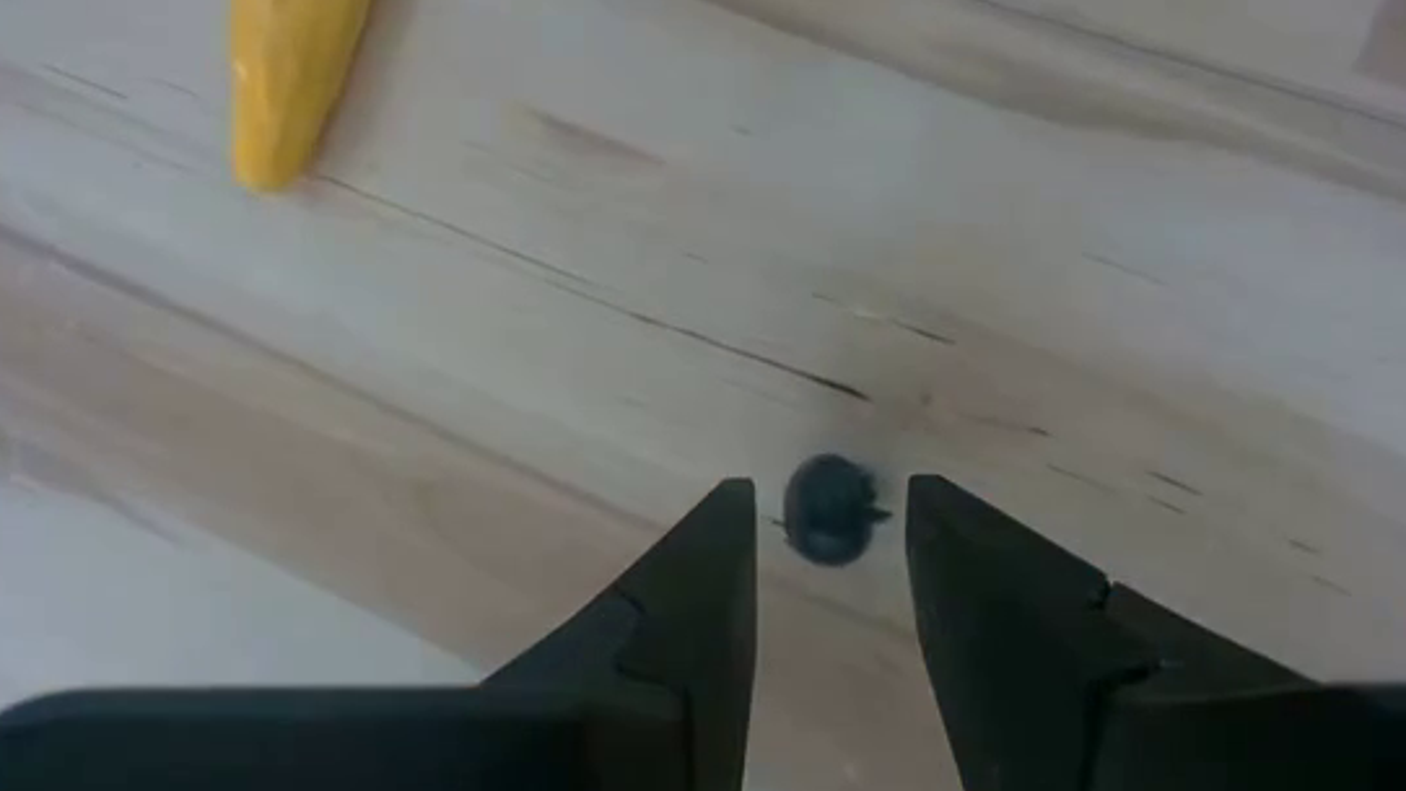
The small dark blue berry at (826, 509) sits 121mm from the camera.
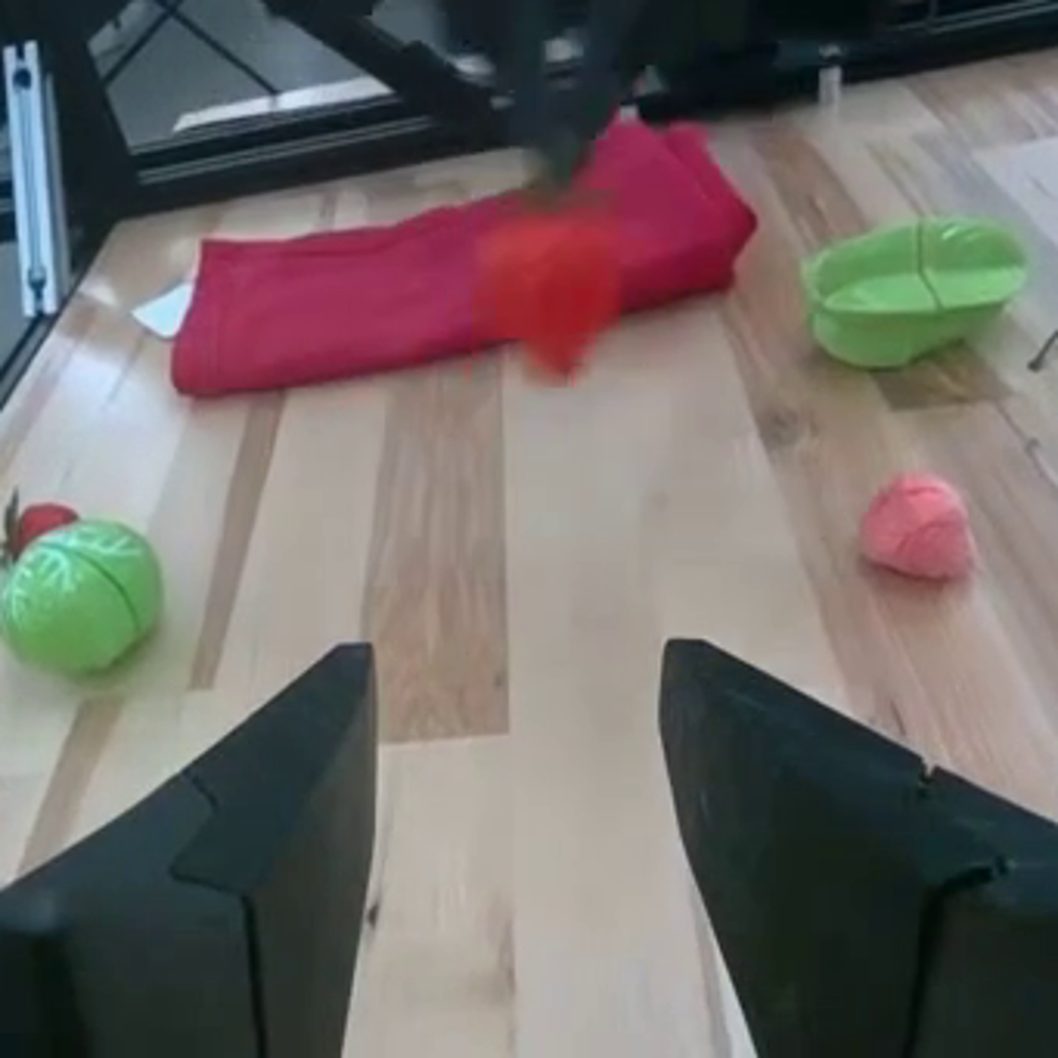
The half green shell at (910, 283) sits 335mm from the camera.
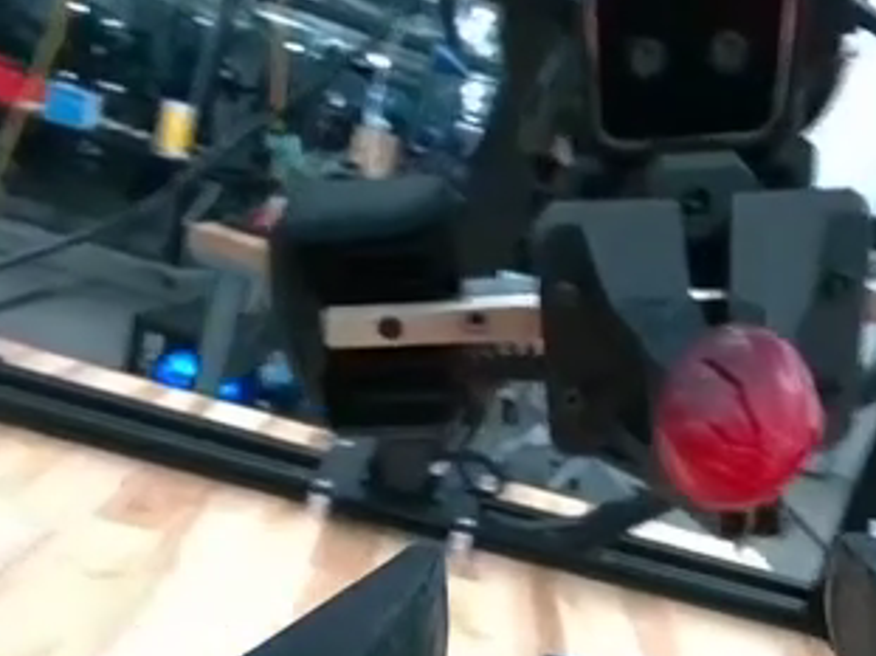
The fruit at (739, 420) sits 129mm from the camera.
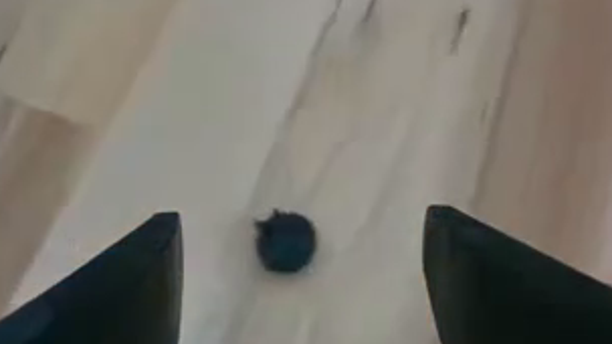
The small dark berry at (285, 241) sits 155mm from the camera.
